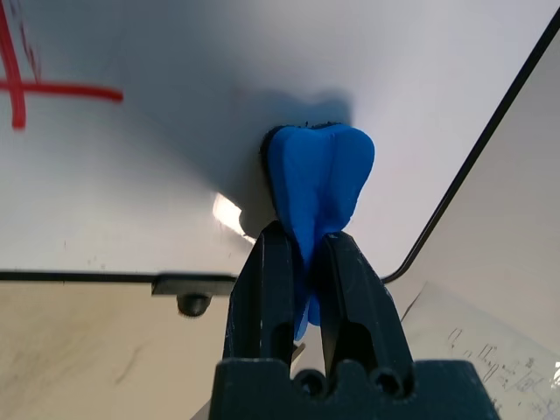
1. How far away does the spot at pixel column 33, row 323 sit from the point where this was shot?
16.7 cm
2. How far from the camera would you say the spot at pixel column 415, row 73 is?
12.4 cm
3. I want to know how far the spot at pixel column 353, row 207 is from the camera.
11.5 cm
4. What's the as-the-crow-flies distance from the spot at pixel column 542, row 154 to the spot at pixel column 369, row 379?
79.6 cm
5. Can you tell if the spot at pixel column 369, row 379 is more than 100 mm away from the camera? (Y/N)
N
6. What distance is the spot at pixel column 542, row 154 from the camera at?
66.5 cm
